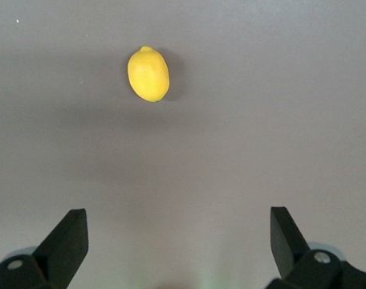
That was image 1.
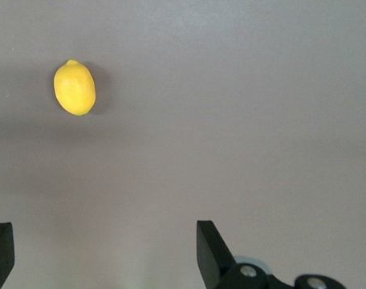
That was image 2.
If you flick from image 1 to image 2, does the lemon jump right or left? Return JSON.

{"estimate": "left"}

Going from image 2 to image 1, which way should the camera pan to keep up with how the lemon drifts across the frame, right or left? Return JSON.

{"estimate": "right"}

